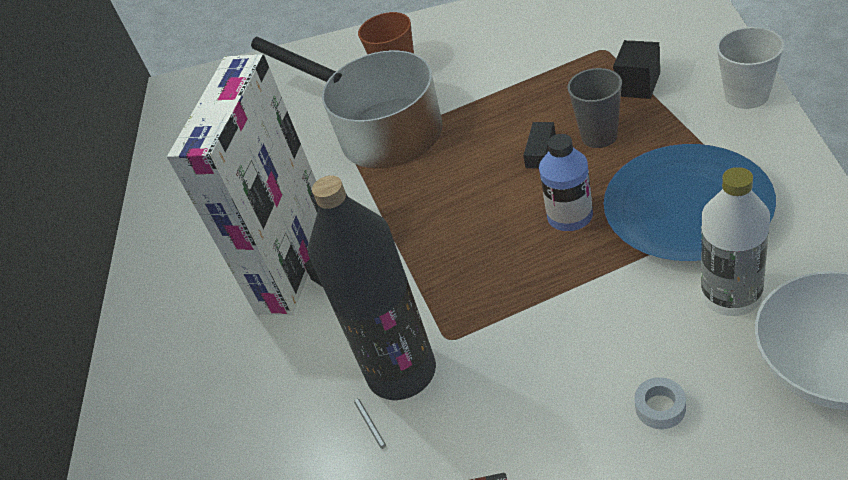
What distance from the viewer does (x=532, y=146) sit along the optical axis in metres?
1.26

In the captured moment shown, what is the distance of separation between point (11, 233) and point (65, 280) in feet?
0.41

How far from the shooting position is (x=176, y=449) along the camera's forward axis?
42.01 inches

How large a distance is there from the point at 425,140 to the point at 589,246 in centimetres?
32.3

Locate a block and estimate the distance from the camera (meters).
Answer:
(638,68), 1.285 meters

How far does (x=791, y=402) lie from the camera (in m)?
0.94

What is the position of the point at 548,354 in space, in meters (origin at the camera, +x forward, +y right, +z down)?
(1.046, 0.147, 0.135)

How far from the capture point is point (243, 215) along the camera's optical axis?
1.04 m

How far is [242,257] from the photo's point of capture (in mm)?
1100

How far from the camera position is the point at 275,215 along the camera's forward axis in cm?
112.4

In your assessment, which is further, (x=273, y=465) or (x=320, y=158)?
(x=320, y=158)

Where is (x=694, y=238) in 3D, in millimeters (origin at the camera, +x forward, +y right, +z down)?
(1113, 340, -2)

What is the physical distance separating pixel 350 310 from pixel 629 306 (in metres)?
0.35

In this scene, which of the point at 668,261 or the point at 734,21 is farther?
the point at 734,21

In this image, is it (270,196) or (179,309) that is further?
(179,309)

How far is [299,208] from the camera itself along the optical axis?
119.2 cm

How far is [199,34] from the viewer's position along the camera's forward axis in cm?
342.7

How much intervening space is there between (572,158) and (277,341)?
0.45 meters
